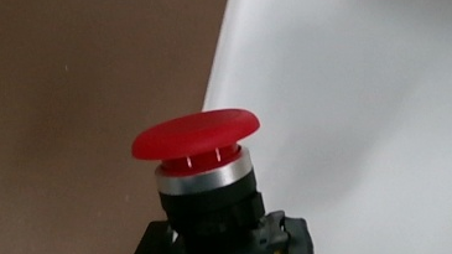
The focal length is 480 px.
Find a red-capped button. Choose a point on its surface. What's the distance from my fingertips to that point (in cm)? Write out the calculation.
Where the fingertips would meet: pixel (226, 244), depth ≈ 16.4 cm
Red-capped button: pixel (196, 143), depth ≈ 13.4 cm
Ahead = object depth - fingertip depth = 13.4 - 16.4 = -3.0 cm
Right of the fingertips ≈ -0.6 cm
Down from the fingertips ≈ -3.9 cm
Total distance = √(ahead² + right² + down²) = √((-3.0)² + (-0.6)² + (-3.9)²) = 5.0 cm
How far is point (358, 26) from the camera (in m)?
0.214
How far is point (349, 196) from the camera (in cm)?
22.4
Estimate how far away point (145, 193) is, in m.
0.378
